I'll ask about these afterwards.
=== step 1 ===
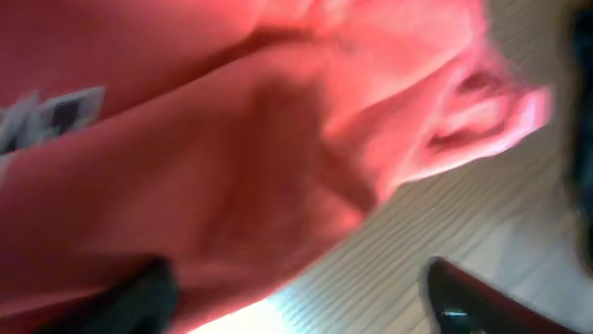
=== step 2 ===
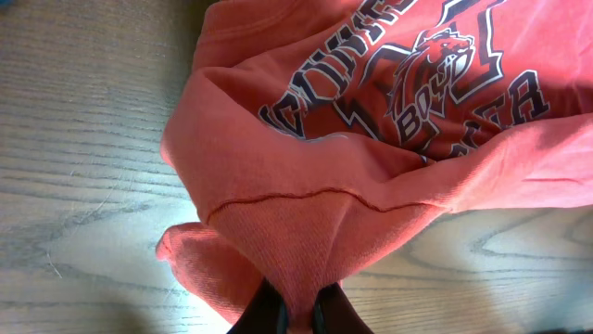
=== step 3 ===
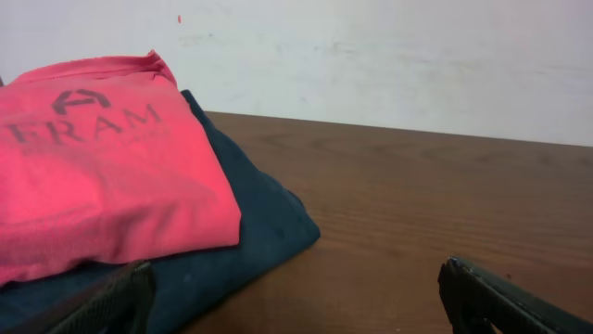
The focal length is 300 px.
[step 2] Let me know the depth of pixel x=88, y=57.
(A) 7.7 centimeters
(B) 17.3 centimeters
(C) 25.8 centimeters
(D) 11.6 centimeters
B

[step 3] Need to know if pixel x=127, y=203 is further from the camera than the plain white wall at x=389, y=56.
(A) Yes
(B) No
B

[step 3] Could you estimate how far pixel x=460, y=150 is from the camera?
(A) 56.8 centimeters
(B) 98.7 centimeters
A

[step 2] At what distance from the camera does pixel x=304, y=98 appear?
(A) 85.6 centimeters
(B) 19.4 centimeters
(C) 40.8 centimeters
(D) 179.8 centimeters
B

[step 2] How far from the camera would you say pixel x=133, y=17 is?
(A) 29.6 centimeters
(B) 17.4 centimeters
B

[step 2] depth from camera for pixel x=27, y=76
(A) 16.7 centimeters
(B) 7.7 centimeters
A

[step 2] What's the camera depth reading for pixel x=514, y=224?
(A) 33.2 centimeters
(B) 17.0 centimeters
A

